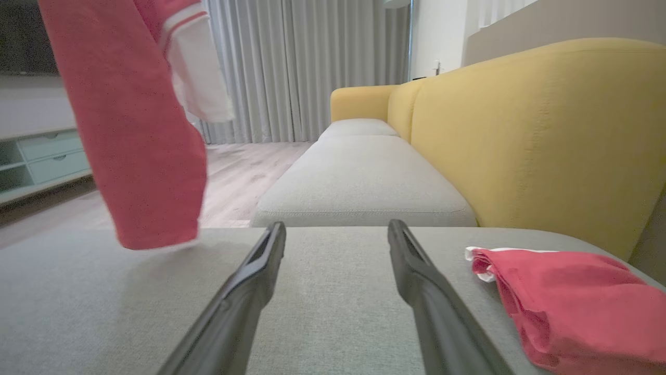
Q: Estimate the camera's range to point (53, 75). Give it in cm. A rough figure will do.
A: 180
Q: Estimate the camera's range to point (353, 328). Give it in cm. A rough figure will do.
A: 23
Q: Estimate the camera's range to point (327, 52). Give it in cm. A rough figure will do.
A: 323
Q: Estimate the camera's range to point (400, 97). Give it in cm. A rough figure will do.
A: 183
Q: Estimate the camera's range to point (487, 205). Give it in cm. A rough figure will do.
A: 59
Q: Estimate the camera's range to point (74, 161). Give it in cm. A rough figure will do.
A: 175
